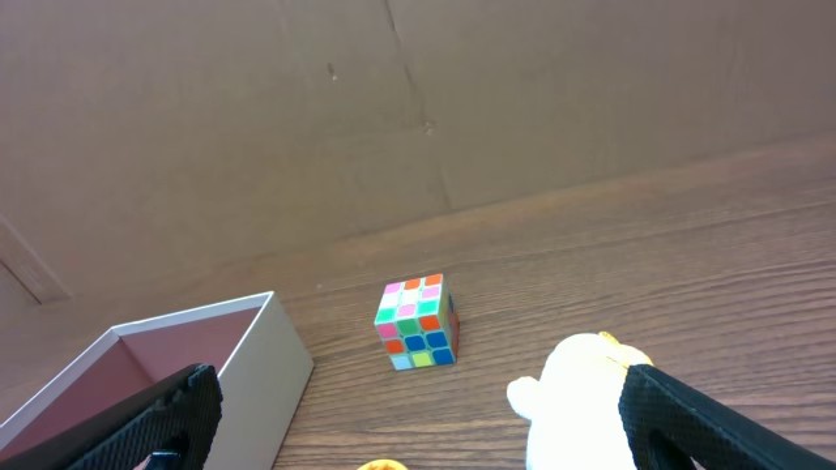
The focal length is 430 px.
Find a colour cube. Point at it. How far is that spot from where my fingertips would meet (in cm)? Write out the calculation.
Where the fingertips would meet: pixel (413, 388), depth ~ 9.5 cm
Colour cube: pixel (416, 321), depth ~ 34.2 cm
Forward = object depth - fingertip depth = 34.2 - 9.5 = 24.7 cm
Right of the fingertips ~ 0.2 cm
Down from the fingertips ~ 3.7 cm
Distance = sqrt(forward**2 + right**2 + down**2) = sqrt(24.7**2 + 0.2**2 + 3.7**2) = 25.0 cm
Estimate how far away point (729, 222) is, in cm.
40.8
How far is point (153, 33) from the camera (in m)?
0.570
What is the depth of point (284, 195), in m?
0.658
